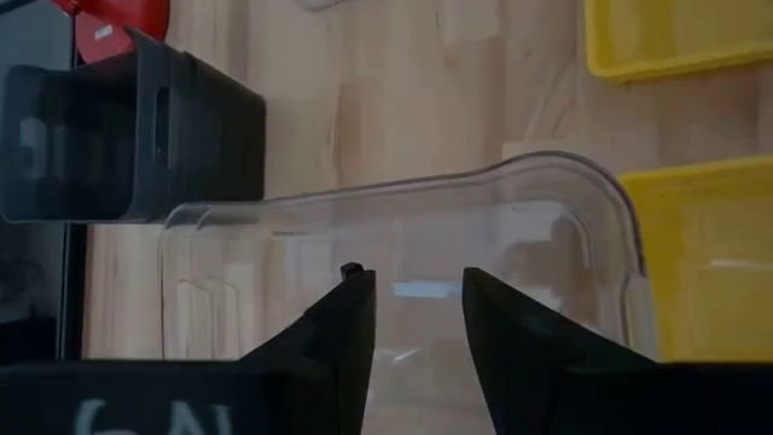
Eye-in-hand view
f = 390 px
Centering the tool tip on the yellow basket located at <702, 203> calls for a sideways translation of 18.1 cm right.
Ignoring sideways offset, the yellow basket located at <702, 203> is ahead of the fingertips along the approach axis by 13.1 cm.
